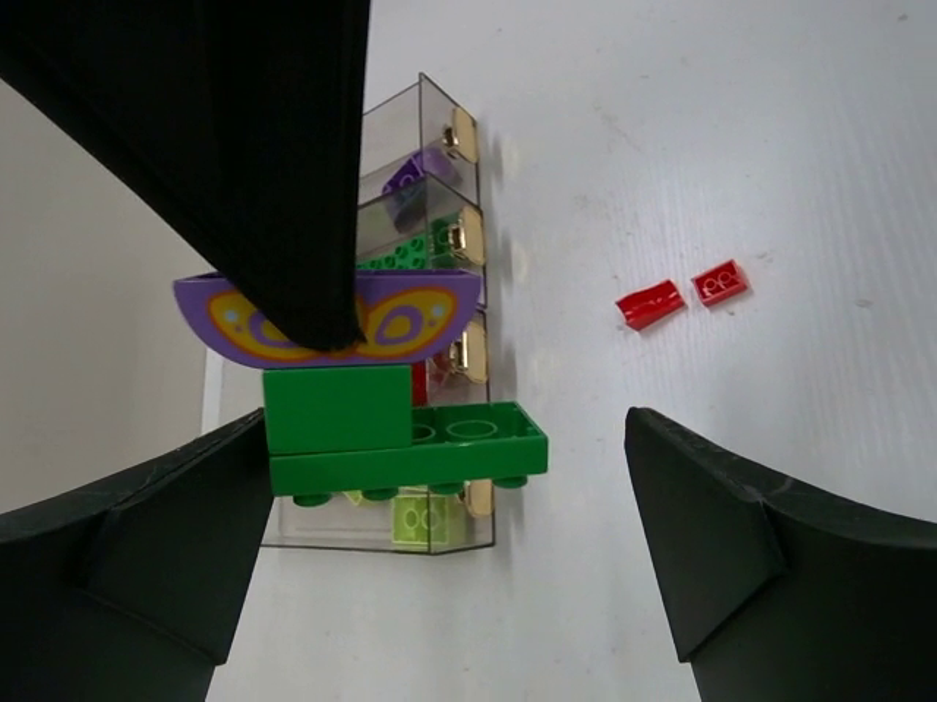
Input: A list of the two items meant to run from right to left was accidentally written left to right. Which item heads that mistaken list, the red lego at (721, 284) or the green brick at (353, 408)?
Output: the green brick
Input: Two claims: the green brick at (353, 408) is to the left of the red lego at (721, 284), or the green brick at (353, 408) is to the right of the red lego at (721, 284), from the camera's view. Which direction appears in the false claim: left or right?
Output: right
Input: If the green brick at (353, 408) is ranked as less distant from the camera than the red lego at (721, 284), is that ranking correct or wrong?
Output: correct
